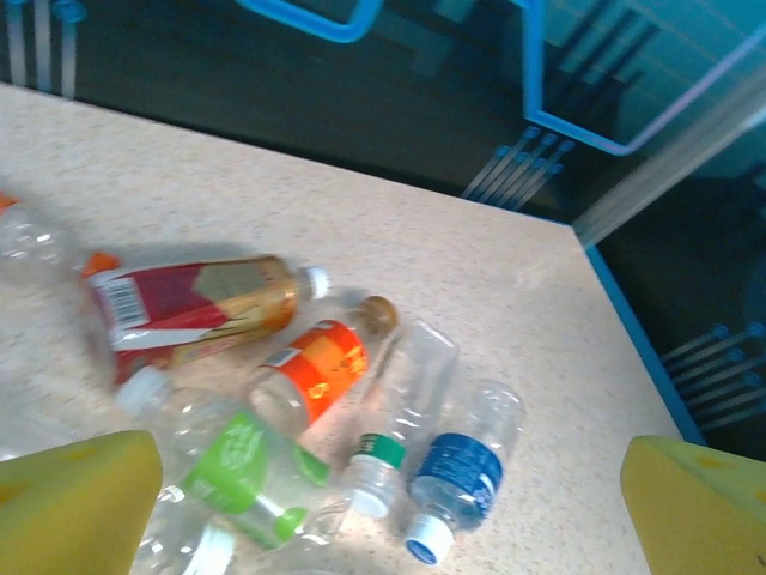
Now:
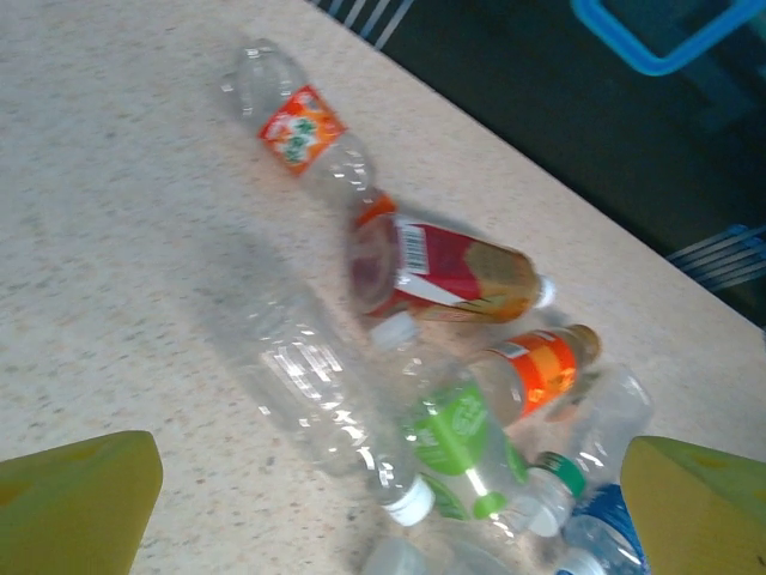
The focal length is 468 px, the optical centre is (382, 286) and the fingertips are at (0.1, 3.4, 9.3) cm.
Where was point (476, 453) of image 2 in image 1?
[259, 479]
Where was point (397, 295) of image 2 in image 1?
[122, 356]
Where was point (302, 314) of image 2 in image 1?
out of view
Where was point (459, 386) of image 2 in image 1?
[222, 419]
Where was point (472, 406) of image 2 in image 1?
[241, 434]
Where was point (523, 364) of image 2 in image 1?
[294, 367]
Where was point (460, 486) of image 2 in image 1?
[256, 517]
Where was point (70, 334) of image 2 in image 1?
out of view
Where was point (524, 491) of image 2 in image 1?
[332, 489]
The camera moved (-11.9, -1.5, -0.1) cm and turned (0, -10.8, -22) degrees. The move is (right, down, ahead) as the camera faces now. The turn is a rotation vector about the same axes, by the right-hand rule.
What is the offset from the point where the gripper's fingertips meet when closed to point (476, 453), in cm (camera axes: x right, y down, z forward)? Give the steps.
Same point in image 1: (259, 479)
Lens distortion: small
Without the rotation = (259, 479) rotated by (0, 10.8, 22) degrees = (288, 429)
Parallax in x = 288 - 476 = -188 px
Pixels from centre = 288 - 382 = -94 px
Depth = (focal length · move right - pixels from centre · move ahead) / parallax = (468 · (-11.9) - (-94) · (-0.1)) / (-188) = (-5569.2 - 9.4) / (-188) = -5578.6 / (-188) = 29.7 cm
Right of the camera = (x - centre x) · depth / focal length = (476 - 382) · 29.7 / 468 = 6.0 cm
Down from the camera = (y - centre y) · depth / focal length = (453 - 286) · 29.7 / 468 = 10.6 cm
Offset = (right, down, depth) - fingertips = (6.0, 10.6, 29.7) - (0.1, 3.4, 9.3) = (5.9, 7.2, 20.4) cm
Is that point where the fingertips would close? no
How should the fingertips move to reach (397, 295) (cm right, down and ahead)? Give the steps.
Same point in image 1: (122, 356)
Lens distortion: small
Without the rotation = (122, 356) rotated by (0, 10.8, 22) degrees = (219, 272)
Parallax in x = 219 - 397 = -178 px
Pixels from centre = 219 - 382 = -163 px
Depth = (focal length · move right - pixels from centre · move ahead) / parallax = (468 · (-11.9) - (-163) · (-0.1)) / (-178) = (-5569.2 - 16.3) / (-178) = -5585.5 / (-178) = 31.4 cm
Right of the camera = (x - centre x) · depth / focal length = (397 - 382) · 31.4 / 468 = 1.0 cm
Down from the camera = (y - centre y) · depth / focal length = (295 - 286) · 31.4 / 468 = 0.6 cm
Offset = (right, down, depth) - fingertips = (1.0, 0.6, 31.4) - (0.1, 3.4, 9.3) = (0.9, -2.8, 22.1) cm
Is that point where the fingertips would close? no
